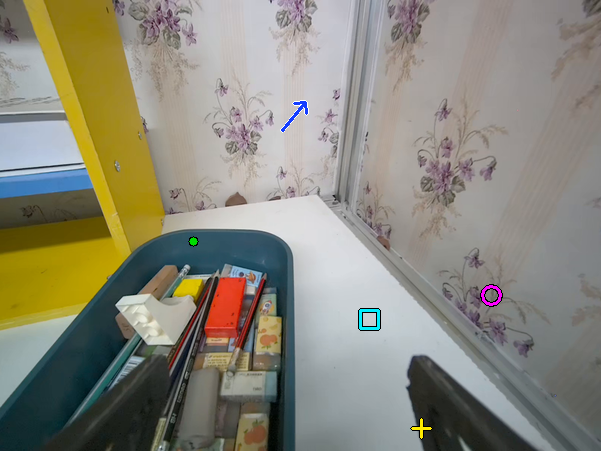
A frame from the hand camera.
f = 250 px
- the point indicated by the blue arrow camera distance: 48 cm.
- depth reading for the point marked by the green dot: 28 cm.
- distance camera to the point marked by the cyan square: 28 cm.
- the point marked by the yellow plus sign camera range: 9 cm.
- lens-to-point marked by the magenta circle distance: 33 cm.
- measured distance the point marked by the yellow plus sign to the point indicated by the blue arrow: 48 cm.
